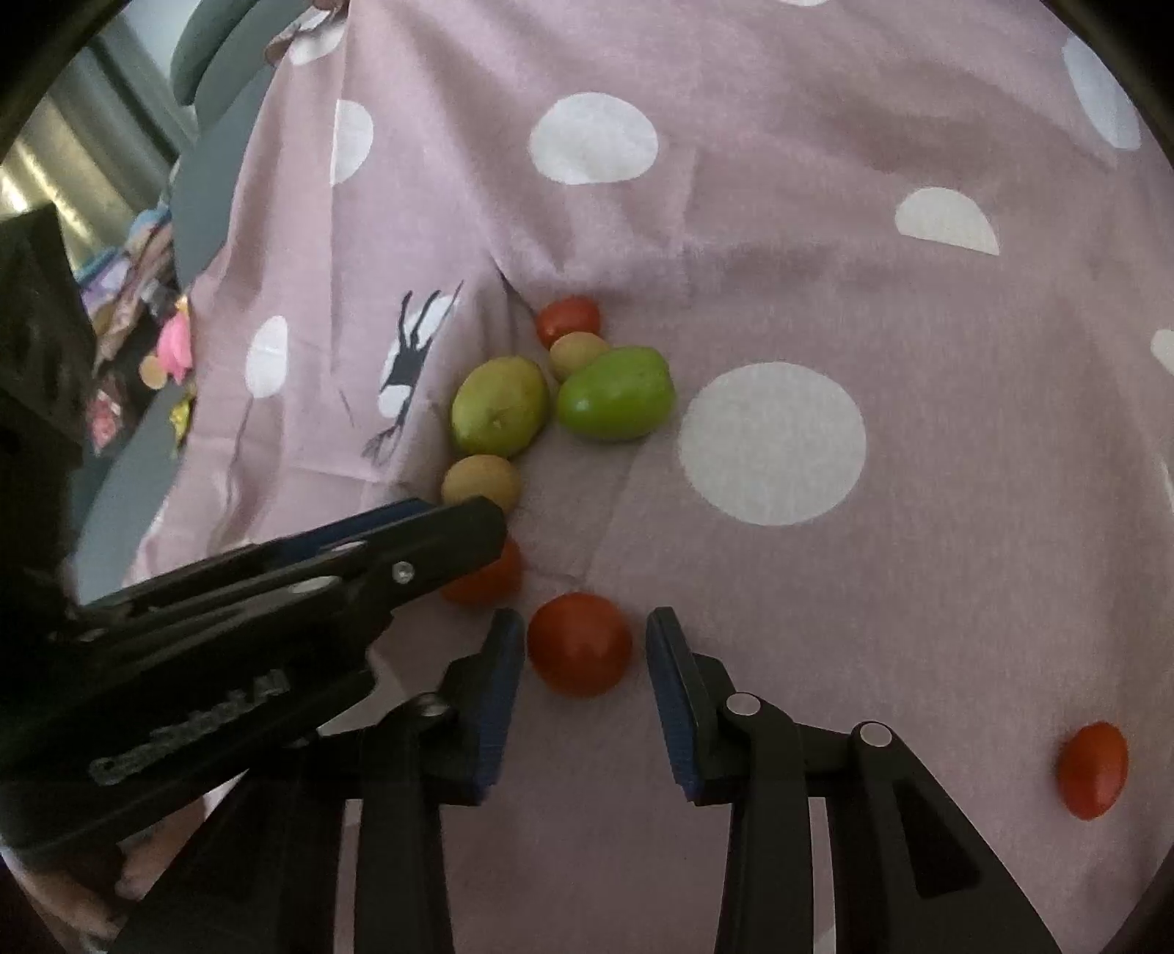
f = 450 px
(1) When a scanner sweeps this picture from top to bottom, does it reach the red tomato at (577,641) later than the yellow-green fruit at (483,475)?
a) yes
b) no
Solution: a) yes
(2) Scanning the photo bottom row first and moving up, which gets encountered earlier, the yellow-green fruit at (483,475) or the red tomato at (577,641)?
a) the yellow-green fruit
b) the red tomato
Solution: b) the red tomato
